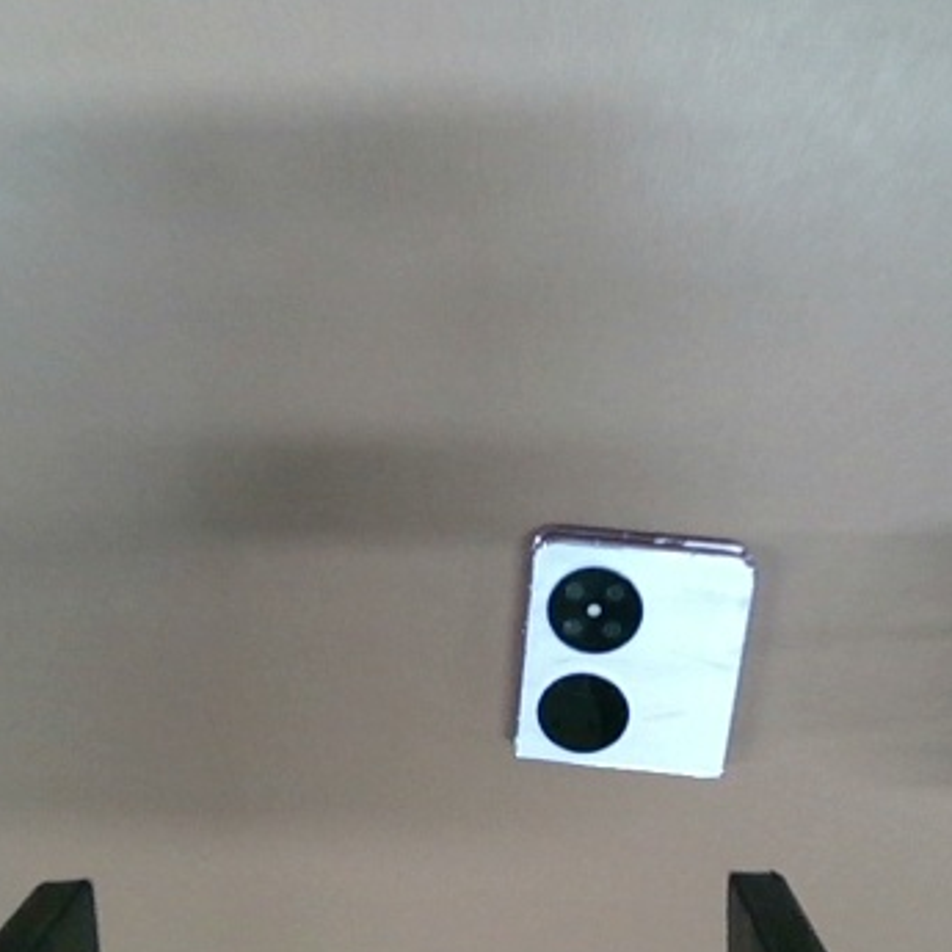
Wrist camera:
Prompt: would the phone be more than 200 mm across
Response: no

